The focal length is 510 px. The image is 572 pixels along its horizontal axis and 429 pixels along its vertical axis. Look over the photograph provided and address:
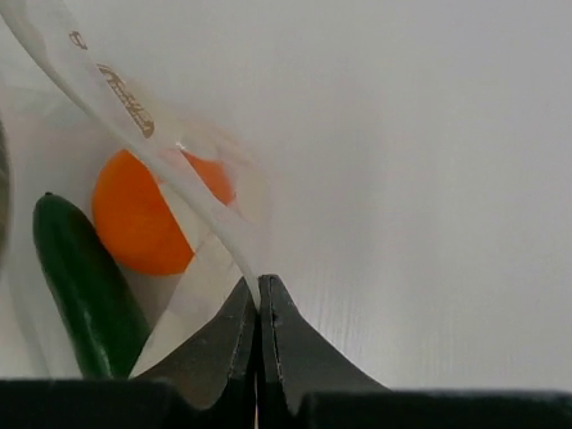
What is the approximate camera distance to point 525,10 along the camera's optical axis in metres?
0.395

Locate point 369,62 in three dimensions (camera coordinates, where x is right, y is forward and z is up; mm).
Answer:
(60, 364, 109)

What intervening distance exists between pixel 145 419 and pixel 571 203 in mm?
400

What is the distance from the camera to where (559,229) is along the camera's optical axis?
0.363 m

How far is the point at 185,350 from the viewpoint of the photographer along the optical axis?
9.1cm

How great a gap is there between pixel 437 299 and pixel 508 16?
0.750 feet

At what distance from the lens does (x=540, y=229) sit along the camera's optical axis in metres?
0.360

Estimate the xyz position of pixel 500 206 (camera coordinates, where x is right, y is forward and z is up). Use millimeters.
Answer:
(151, 358, 6)

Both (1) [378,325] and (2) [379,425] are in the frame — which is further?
(1) [378,325]

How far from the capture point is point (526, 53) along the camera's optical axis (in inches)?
15.24

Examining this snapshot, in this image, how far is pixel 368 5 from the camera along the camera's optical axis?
373 mm

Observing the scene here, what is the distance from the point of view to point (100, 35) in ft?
1.100

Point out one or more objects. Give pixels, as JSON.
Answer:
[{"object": "bag", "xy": [138, 114]}]

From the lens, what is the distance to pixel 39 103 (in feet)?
1.039

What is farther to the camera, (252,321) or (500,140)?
(500,140)

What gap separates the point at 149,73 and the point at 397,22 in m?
0.185

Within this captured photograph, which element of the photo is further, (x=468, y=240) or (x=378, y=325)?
(x=468, y=240)

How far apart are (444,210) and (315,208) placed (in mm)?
91
